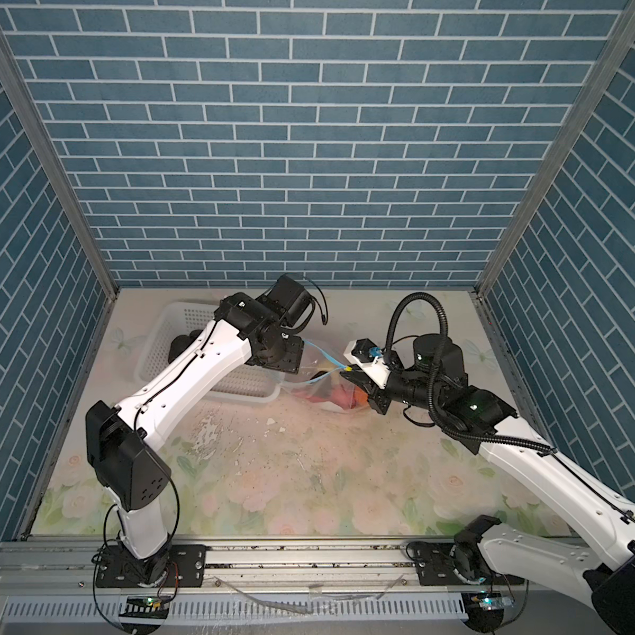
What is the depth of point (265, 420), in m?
0.952
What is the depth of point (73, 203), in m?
1.007
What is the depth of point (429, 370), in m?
0.587
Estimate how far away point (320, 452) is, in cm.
90.0
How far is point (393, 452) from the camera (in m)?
0.905
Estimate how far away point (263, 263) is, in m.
1.195
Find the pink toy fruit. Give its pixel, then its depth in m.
(345, 394), 0.791 m
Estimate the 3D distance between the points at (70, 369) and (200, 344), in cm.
71.0
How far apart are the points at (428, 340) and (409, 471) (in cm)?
41.4
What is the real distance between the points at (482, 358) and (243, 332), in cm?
82.6
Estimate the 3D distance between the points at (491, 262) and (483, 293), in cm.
12.6
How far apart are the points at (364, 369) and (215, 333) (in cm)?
27.0
